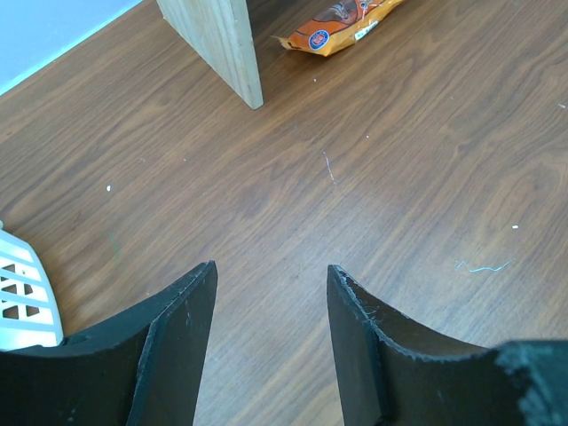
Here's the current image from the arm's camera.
Relative to the gripper, the orange BIC packet is on the right.
Along the tool axis, the orange BIC packet sits beyond the tool tip by 14 inches.
